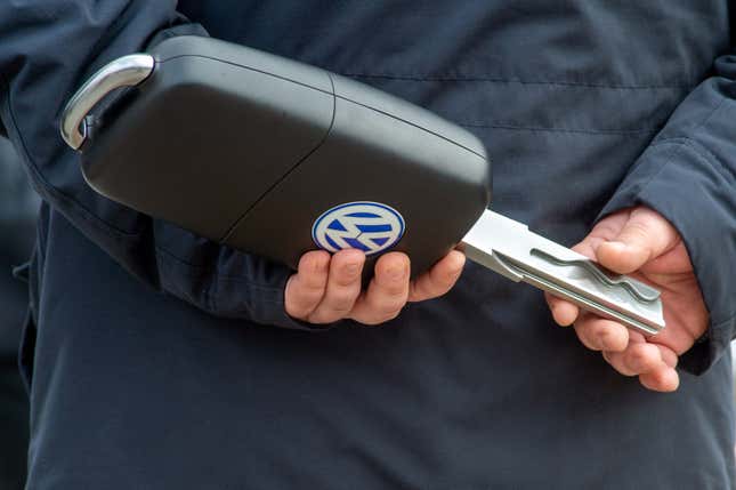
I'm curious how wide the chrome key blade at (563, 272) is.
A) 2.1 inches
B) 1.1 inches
B) 1.1 inches
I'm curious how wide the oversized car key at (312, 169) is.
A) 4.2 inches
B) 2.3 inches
A) 4.2 inches
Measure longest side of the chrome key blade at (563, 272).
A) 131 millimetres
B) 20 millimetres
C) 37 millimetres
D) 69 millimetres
A) 131 millimetres
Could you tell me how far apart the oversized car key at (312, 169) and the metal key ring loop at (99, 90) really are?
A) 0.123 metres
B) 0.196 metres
A) 0.123 metres
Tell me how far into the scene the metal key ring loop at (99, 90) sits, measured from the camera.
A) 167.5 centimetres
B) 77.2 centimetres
B) 77.2 centimetres
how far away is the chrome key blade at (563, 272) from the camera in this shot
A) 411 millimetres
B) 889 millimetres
B) 889 millimetres
